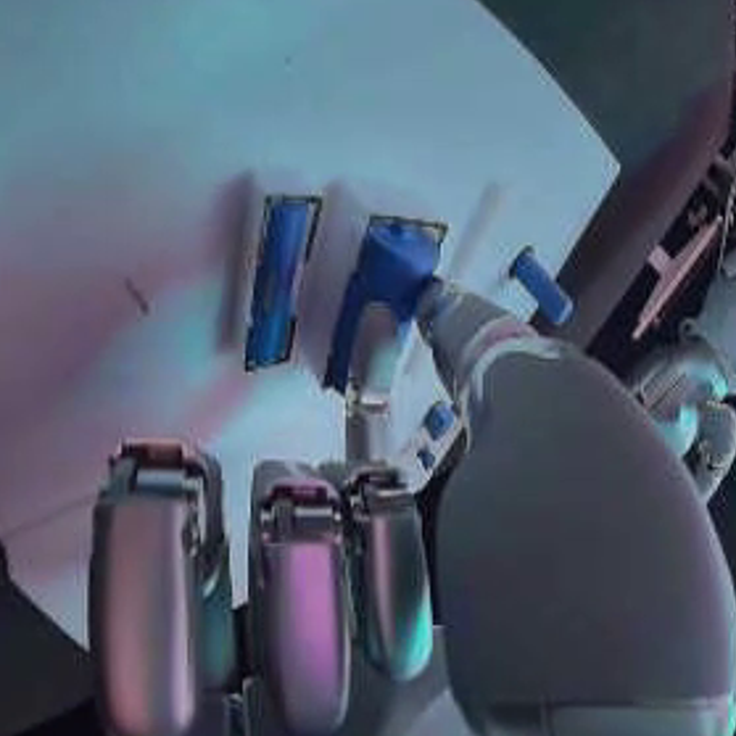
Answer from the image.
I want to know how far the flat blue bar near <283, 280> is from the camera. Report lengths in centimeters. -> around 11.3 cm
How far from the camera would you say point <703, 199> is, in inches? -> around 39.2 in
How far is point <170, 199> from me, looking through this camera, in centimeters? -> around 8.9 cm
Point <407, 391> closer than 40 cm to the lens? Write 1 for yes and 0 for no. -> 1
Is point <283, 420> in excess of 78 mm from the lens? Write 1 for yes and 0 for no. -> 1
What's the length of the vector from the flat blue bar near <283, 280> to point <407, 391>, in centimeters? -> around 13.9 cm
